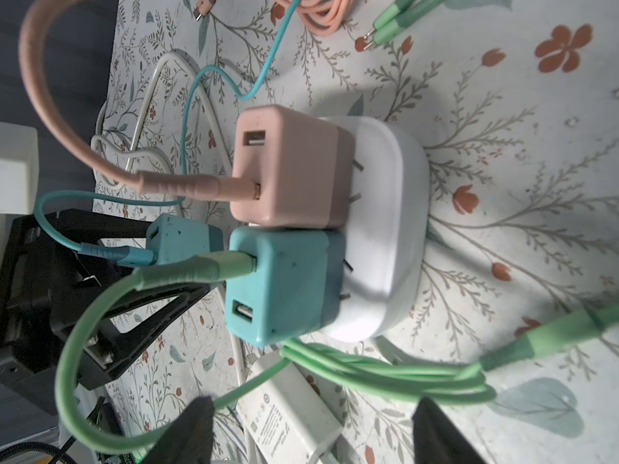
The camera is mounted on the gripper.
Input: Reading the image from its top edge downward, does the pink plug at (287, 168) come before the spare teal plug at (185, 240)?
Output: yes
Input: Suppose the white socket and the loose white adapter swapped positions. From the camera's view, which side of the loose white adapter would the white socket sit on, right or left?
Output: left
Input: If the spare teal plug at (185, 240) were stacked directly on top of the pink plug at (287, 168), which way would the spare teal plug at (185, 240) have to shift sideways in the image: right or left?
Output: right
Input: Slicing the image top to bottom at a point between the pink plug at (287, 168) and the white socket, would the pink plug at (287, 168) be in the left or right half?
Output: left
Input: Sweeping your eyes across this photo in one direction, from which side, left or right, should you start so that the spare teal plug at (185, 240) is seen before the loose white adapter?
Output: left
